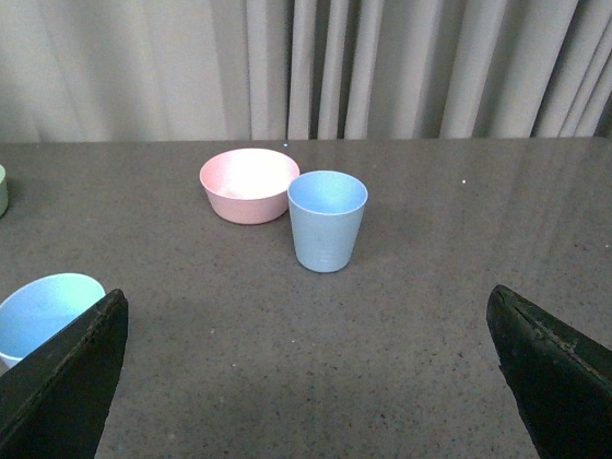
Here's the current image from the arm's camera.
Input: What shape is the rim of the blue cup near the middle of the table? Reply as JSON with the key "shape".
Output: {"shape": "round"}
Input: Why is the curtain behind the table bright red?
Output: The curtain behind the table isn't red; it is white or pale grey.
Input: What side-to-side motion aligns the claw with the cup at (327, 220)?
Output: Something like 4.3 cm to the right.
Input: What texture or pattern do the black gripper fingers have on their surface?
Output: fine curved ridges
